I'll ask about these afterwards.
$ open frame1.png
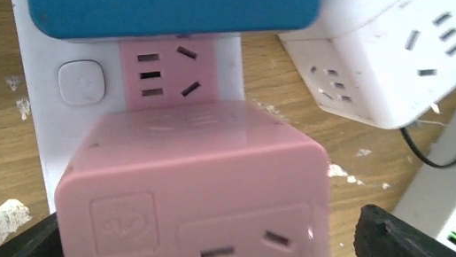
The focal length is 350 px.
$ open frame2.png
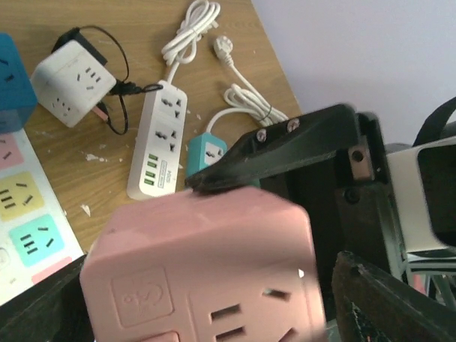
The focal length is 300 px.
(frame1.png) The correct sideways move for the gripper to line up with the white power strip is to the left.
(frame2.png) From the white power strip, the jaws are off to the right as seen in the photo.
